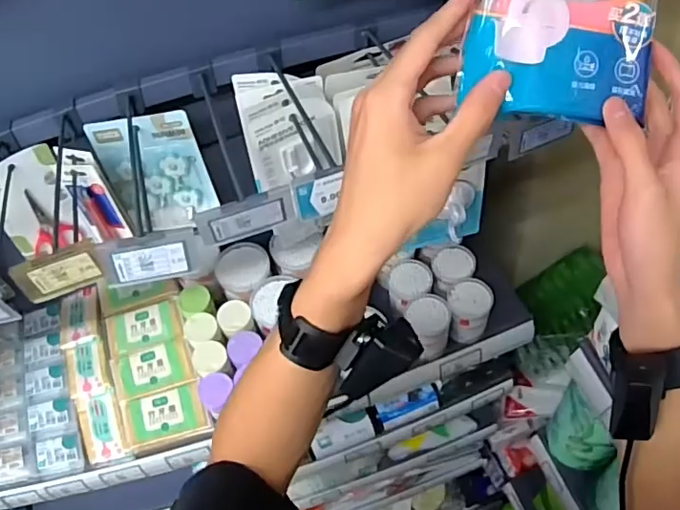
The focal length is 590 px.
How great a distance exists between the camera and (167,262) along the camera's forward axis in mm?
465

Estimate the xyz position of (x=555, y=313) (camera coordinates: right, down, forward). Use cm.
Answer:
(44.0, 12.8, 116.0)

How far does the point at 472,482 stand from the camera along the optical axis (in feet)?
5.080

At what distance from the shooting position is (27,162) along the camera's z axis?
598 millimetres

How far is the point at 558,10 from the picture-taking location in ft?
1.041

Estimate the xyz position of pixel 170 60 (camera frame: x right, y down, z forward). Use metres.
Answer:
(-0.182, -0.200, 0.583)

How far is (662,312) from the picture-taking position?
13.65 inches

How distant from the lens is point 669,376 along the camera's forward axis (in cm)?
34.7

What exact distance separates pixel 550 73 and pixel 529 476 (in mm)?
1099

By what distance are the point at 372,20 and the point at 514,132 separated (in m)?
0.225

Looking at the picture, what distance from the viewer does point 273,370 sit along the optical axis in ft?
1.320

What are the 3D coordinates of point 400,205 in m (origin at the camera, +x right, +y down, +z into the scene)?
(0.035, -0.029, 0.340)

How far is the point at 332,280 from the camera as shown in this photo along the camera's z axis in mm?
370

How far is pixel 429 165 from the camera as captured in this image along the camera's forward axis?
0.332 metres
